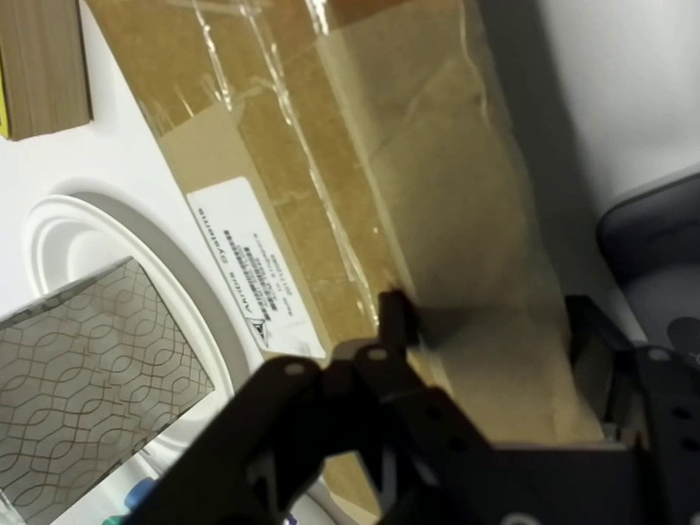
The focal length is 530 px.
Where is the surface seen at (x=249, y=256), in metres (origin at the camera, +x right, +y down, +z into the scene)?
(-0.039, -0.002, 0.208)

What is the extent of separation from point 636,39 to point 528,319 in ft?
0.288

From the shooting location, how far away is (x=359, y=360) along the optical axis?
0.122 meters

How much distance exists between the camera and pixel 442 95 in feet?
0.438

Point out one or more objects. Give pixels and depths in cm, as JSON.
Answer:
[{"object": "dark remote", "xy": [690, 263], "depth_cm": 16.4}, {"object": "box", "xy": [453, 183], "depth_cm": 14.0}]

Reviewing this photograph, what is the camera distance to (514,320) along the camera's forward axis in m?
0.150

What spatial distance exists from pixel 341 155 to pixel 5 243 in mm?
458

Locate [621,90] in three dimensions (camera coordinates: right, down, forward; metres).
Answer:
(0.083, -0.053, 0.159)

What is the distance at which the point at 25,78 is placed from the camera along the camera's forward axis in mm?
287

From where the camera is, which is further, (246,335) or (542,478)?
(246,335)

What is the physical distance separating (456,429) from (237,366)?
10.91 inches

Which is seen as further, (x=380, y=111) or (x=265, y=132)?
(x=265, y=132)

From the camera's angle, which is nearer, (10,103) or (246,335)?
(10,103)

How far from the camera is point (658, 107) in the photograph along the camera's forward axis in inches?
6.10

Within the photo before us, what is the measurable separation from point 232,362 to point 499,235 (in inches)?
9.61

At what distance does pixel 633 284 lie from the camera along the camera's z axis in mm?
178

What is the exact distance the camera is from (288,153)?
169mm

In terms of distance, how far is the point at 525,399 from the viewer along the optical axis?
6.16 inches
